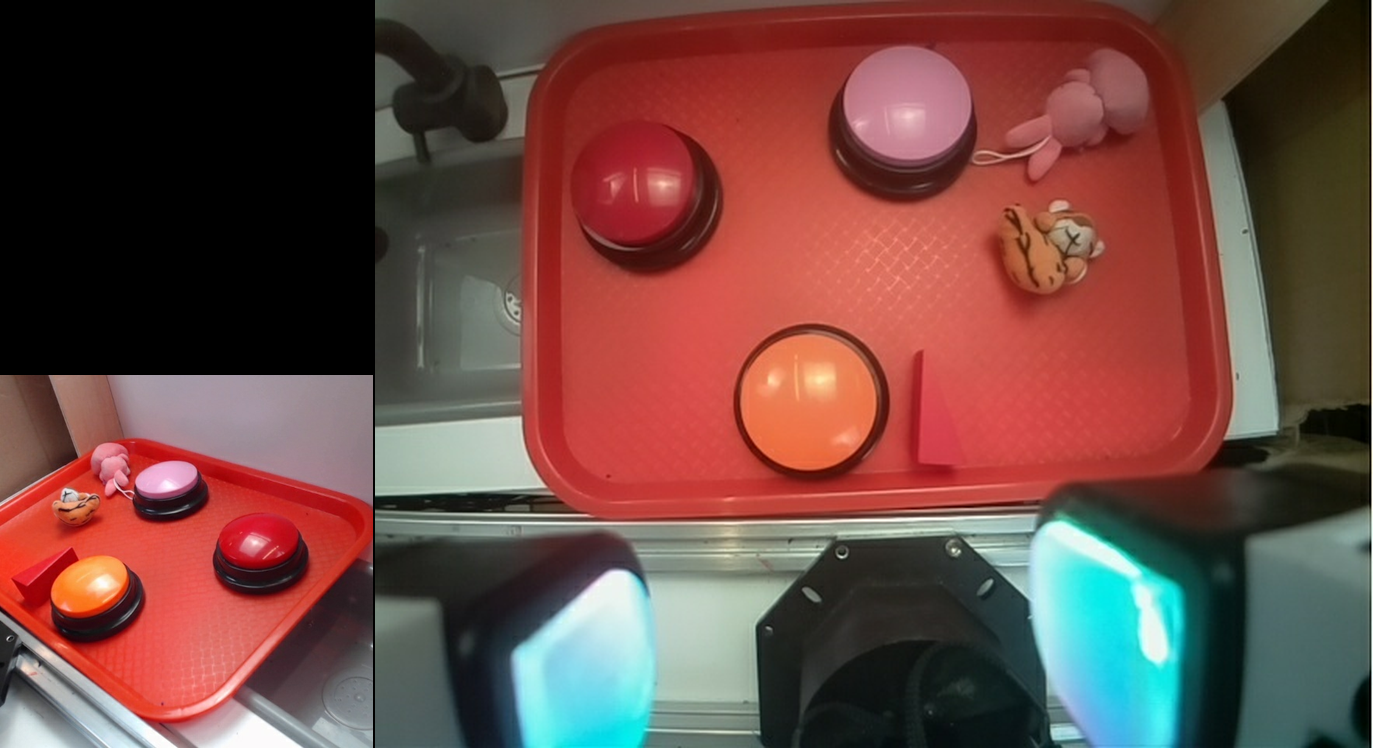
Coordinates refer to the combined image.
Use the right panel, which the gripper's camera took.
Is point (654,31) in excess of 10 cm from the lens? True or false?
true
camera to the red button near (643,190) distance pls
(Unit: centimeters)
27.3
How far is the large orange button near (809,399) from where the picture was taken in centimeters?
26.4
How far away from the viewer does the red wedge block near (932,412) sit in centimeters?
27.8
